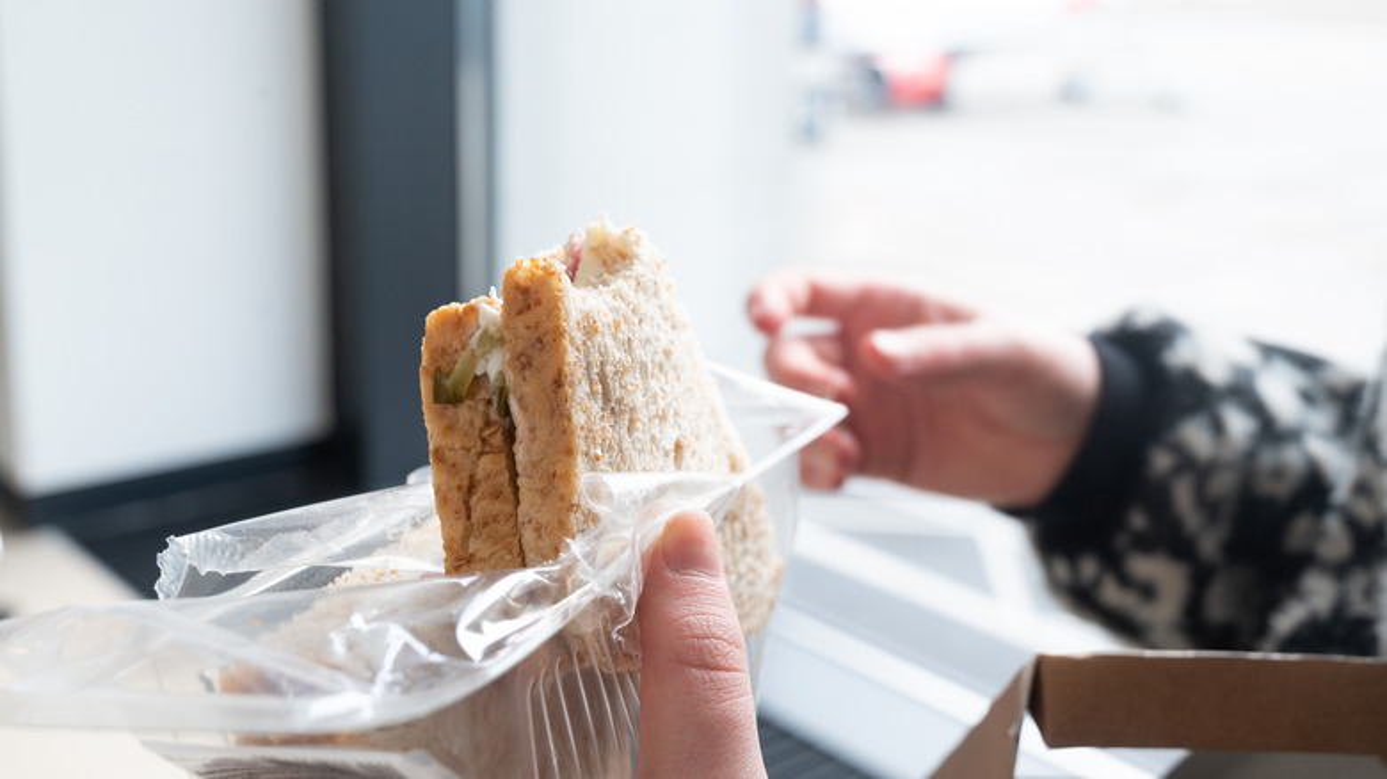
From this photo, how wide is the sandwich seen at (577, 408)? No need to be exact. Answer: It measures about 90 mm.
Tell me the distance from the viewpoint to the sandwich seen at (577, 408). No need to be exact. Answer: It's 358 mm away.
